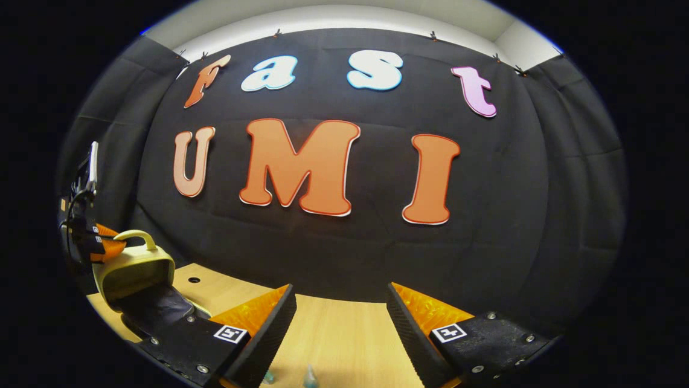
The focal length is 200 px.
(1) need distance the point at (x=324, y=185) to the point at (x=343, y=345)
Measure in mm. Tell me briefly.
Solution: Measured point to point, the point at (x=324, y=185) and the point at (x=343, y=345) are 505 mm apart.
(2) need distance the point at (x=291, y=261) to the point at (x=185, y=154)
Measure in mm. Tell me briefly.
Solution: Measured point to point, the point at (x=291, y=261) and the point at (x=185, y=154) are 621 mm apart.
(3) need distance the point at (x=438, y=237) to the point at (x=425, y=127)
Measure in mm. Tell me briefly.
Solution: Measured point to point, the point at (x=438, y=237) and the point at (x=425, y=127) are 380 mm apart.
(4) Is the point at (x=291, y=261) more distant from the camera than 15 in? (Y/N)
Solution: Y
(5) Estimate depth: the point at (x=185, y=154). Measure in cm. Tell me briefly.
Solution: Seen from the camera, the point at (x=185, y=154) lies at a depth of 55.2 cm.
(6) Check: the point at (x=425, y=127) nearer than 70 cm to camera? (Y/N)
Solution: Y
